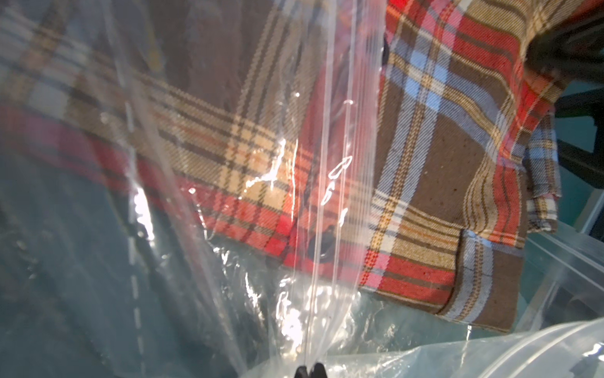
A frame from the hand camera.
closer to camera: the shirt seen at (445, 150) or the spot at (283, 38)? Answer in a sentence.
Of the spot at (283, 38) and the shirt seen at (445, 150), the one nearer the lens is the spot at (283, 38).
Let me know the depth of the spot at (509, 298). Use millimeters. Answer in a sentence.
Looking through the camera, the spot at (509, 298) is about 155 millimeters away.
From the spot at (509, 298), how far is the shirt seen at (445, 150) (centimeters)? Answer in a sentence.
The 3D distance between the spot at (509, 298) and the shirt seen at (445, 150) comes to 10.1 centimeters.
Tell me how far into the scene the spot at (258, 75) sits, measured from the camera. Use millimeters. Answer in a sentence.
The estimated depth of the spot at (258, 75) from the camera is 103 millimeters.
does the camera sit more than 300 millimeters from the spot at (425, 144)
No.
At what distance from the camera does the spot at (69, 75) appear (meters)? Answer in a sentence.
The camera is separated from the spot at (69, 75) by 0.086 meters.
